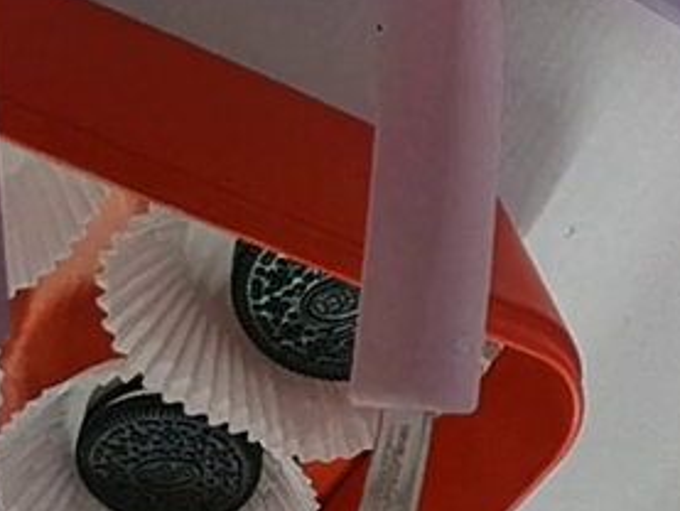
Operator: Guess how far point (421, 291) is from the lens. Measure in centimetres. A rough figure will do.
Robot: Point (421, 291) sits about 7 cm away.
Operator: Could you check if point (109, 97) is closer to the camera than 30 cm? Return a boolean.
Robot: true
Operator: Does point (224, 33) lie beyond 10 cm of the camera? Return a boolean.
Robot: true
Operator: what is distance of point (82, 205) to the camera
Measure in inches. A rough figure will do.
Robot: Depth: 6 in.
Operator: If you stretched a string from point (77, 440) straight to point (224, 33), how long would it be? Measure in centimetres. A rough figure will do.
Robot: ~10 cm
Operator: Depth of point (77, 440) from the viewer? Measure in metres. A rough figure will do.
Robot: Close to 0.19 m.
